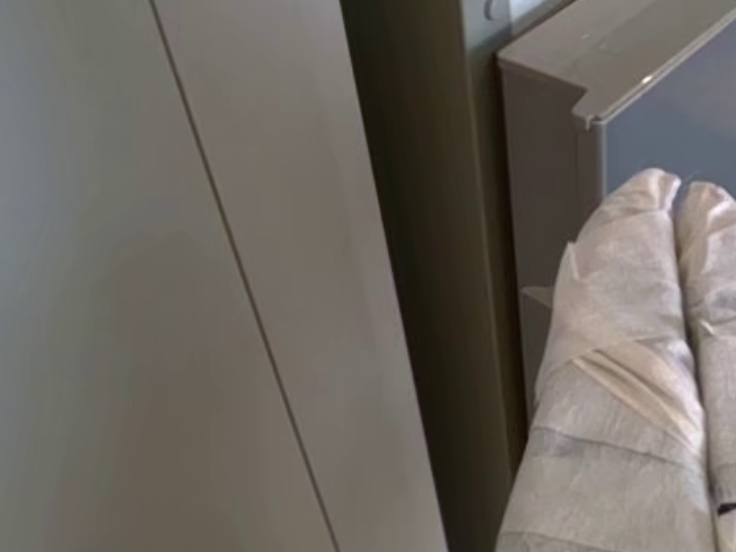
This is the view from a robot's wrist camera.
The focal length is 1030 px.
* **viewer distance to the point at (272, 500):** 46.2 centimeters
* **far object the point at (711, 158) vs the point at (18, 129):** The point at (711, 158)
* **camera range to the point at (480, 95):** 40.0 centimeters
* **measured depth of the point at (104, 44):** 30.3 centimeters
* **the point at (30, 258) distance from viewpoint:** 32.2 centimeters
